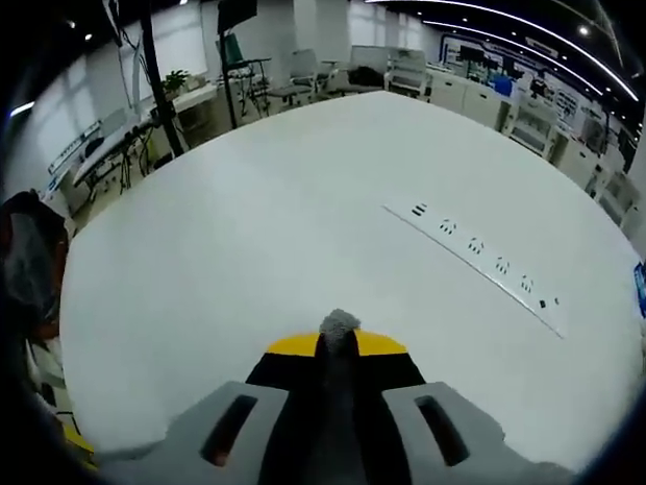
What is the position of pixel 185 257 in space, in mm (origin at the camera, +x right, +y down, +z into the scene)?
(-167, 19, 233)

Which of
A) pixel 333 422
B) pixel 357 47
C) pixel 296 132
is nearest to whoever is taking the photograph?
pixel 333 422

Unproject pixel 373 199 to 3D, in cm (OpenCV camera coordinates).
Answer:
(6.4, -5.5, 27.4)

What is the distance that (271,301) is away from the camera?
0.19 meters

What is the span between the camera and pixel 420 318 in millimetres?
172

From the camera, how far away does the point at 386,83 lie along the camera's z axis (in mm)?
1805

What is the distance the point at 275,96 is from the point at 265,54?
201.6 cm

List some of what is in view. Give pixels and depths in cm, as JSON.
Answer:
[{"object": "table", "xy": [246, 220], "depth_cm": 26.4}]

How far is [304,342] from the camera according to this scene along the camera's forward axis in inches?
4.03

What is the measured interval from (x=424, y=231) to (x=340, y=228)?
9.8 cm

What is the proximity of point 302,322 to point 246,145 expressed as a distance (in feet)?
1.28

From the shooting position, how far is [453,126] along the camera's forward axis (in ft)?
1.53

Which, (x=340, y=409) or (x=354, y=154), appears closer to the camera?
(x=340, y=409)

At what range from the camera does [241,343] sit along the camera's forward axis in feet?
0.55

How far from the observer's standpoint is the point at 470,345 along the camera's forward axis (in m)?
0.15

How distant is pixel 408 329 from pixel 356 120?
478 mm

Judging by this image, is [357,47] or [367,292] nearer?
[367,292]

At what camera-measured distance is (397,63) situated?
6.016ft
